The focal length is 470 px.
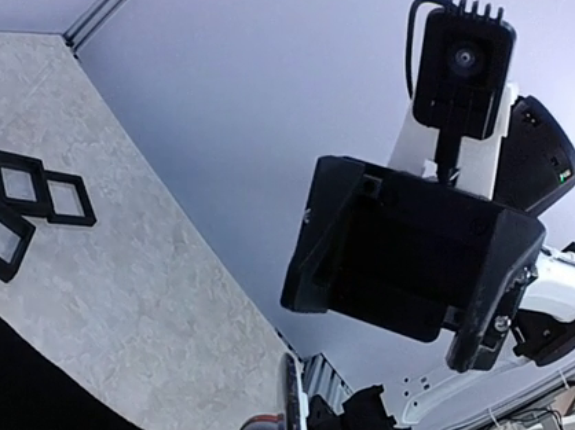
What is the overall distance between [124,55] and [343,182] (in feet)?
2.39

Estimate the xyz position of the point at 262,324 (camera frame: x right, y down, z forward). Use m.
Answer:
(-0.041, 0.175, 0.757)

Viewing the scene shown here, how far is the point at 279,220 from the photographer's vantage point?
800 mm

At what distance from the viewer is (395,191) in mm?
200

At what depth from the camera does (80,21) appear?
754 millimetres

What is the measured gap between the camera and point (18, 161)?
0.48 m

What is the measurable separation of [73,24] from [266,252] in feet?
1.74

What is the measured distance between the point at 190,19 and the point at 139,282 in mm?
445

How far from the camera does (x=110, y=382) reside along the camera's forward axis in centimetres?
44.2

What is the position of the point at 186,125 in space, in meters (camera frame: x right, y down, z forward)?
(-0.170, -0.151, 0.794)

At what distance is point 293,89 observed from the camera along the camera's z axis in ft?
2.44

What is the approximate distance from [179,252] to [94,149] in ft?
0.63

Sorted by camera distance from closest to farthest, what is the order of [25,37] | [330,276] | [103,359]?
[330,276]
[103,359]
[25,37]

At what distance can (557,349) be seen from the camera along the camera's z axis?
46.5 centimetres

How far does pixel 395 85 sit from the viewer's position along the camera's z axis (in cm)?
70.6

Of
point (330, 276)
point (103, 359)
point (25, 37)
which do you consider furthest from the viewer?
point (25, 37)

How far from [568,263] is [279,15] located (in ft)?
1.80

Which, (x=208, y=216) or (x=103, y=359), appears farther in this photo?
(x=208, y=216)

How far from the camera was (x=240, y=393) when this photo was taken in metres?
0.61

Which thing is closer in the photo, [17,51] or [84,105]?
[17,51]

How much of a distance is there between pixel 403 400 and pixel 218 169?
468 mm

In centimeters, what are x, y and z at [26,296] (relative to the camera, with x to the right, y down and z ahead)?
(-25.0, 7.7, 41.4)

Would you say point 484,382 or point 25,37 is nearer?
point 25,37
